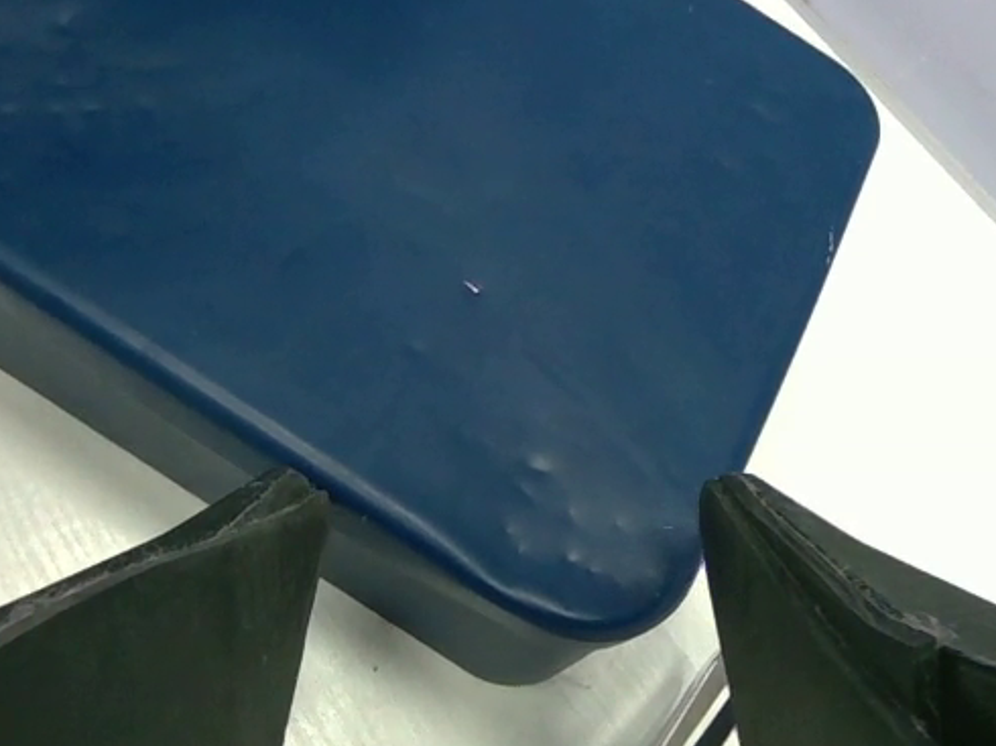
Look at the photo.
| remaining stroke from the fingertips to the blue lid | 3.2 in |
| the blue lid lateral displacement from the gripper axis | left: 0.9 in |
